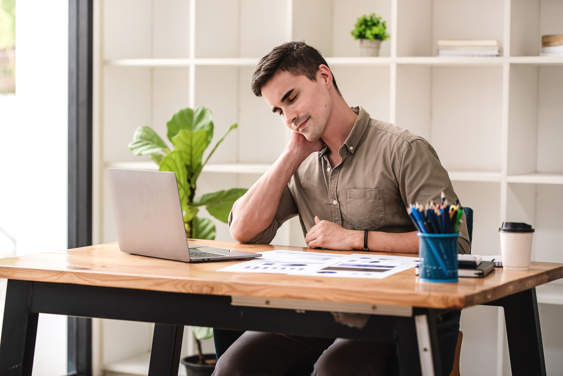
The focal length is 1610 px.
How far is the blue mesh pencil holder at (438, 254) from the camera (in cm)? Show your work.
Opposite edges: (438, 234), (438, 282)
Real size ≈ 13.9 cm
Size in the image = 282 − 234 = 48 px
Depth = focal length × real size ÷ size in the image = 1610 × 13.9 ÷ 48 = 466.2 cm
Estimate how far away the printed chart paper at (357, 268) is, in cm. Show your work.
Opposite edges: (308, 274), (419, 258)
Real size ≈ 33.4 cm
Size in the image = √((419 − 308)² + (274 − 258)²) = 112 px
Depth = focal length × real size ÷ size in the image = 1610 × 33.4 ÷ 112 = 480.1 cm
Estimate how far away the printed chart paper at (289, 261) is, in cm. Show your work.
Opposite edges: (218, 270), (345, 255)
Real size ≈ 39.0 cm
Size in the image = √((345 − 218)² + (270 − 255)²) = 128 px
Depth = focal length × real size ÷ size in the image = 1610 × 39.0 ÷ 128 = 490.5 cm
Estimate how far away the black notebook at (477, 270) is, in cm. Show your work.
Opposite edges: (458, 269), (493, 269)
Real size ≈ 10.4 cm
Size in the image = 493 − 458 = 35 px
Depth = focal length × real size ÷ size in the image = 1610 × 10.4 ÷ 35 = 478.4 cm
